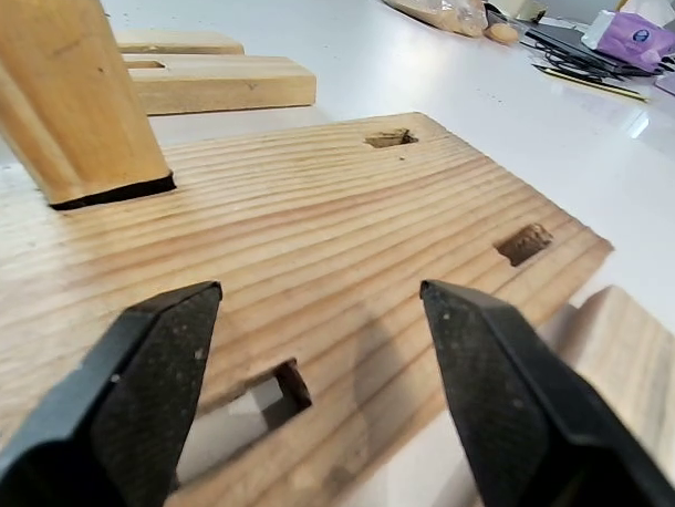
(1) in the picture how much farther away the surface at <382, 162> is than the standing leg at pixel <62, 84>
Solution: Close to 3.2 in.
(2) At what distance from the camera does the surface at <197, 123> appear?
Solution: I'd say 7.8 in.
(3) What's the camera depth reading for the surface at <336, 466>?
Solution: 3.1 in, roughly.
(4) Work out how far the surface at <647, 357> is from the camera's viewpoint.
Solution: Roughly 5.1 in from the viewpoint.
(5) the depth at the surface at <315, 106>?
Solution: The surface at <315, 106> sits about 9.7 in away.
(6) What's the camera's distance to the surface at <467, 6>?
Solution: The depth is 21.3 in.
